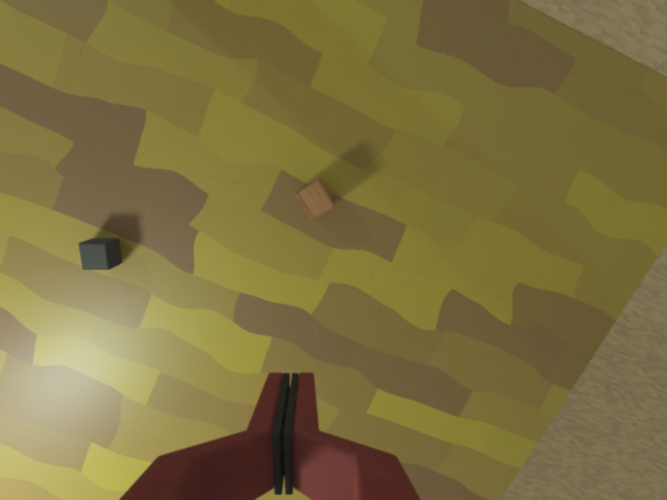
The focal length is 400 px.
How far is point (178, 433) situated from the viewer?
42.7 centimetres

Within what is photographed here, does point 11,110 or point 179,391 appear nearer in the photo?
point 11,110

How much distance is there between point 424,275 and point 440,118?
0.14m

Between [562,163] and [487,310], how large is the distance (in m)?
0.15

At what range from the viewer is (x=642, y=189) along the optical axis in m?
0.37

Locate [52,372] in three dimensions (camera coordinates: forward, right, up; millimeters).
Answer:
(410, -287, -125)

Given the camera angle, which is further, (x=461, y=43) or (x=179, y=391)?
(x=179, y=391)

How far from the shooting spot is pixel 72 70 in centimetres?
34.3

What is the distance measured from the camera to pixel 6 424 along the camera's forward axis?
1.390ft

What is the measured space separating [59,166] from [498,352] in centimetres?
45.3

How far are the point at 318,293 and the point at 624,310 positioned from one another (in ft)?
4.34

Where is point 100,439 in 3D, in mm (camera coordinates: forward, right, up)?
(428, -248, -202)

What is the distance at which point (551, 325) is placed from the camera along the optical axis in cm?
39.9

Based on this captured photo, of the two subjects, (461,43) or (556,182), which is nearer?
(461,43)

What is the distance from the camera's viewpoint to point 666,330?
4.299 feet

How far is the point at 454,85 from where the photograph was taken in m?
0.35

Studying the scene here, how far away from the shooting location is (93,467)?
1.432 feet

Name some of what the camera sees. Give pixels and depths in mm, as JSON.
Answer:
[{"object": "block", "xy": [316, 198], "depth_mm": 340}]
